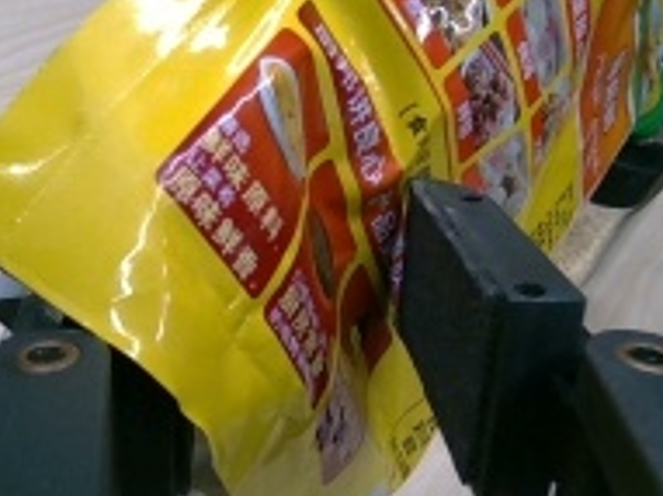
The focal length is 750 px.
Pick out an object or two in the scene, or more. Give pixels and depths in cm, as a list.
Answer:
- pouch (355, 88): 10.0 cm

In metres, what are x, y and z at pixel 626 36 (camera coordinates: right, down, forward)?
(0.065, -0.047, 0.174)

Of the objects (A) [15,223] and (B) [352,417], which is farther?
(B) [352,417]

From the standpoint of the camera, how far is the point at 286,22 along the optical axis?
94 mm

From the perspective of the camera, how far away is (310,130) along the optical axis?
9.5cm

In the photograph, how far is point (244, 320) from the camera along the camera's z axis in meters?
0.088

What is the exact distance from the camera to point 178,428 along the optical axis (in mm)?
83

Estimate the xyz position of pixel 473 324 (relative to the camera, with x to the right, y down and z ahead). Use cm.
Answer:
(1.5, 0.8, 8.1)

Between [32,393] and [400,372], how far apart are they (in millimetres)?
67

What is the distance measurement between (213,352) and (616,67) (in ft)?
0.423

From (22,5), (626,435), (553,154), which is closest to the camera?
(626,435)

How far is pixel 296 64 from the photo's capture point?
0.307 ft

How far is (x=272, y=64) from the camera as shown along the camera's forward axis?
9.1 cm

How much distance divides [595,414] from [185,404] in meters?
0.041

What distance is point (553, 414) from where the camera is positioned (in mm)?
81

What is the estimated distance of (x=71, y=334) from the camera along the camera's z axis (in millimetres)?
75

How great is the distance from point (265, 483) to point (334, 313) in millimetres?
24

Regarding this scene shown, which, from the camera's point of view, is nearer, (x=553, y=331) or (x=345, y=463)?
(x=553, y=331)
